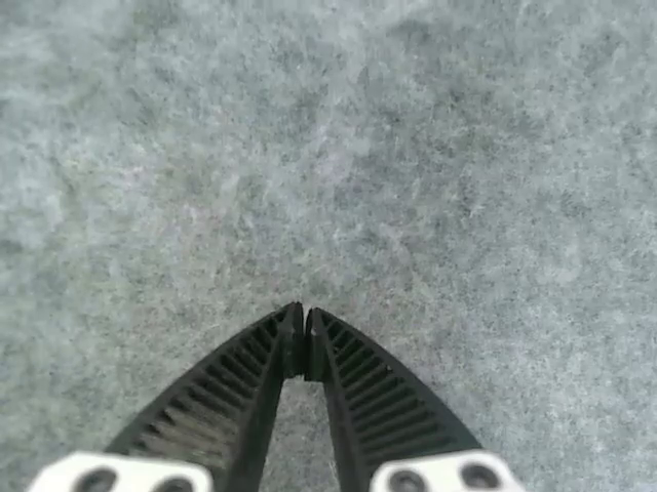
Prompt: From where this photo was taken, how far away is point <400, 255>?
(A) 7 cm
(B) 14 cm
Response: B

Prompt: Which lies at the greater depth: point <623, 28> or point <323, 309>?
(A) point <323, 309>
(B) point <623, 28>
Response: B

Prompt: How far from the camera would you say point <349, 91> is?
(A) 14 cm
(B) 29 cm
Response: A

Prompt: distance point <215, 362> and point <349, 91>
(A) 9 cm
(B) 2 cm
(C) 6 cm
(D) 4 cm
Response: A

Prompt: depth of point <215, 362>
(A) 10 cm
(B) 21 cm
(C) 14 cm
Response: A

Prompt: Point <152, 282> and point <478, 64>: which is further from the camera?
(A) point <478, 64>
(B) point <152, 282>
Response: A

